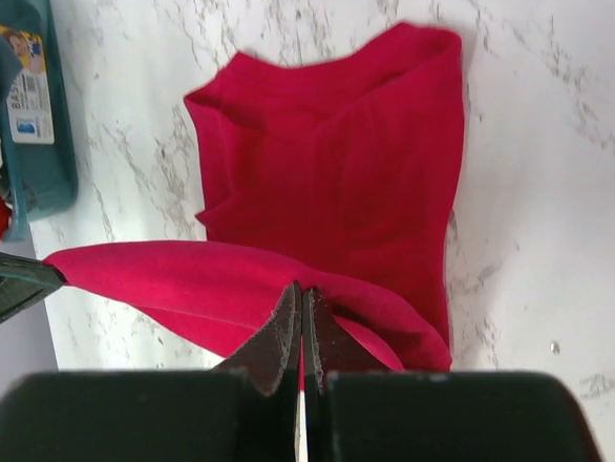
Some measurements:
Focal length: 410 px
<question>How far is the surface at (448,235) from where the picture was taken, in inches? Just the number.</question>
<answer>10.2</answer>
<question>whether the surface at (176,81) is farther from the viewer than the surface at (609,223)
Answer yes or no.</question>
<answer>Yes.</answer>
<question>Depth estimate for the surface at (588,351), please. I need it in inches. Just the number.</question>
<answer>8.8</answer>
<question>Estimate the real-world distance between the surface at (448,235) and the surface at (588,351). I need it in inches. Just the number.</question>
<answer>3.9</answer>
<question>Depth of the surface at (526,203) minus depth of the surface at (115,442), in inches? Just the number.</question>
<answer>7.8</answer>
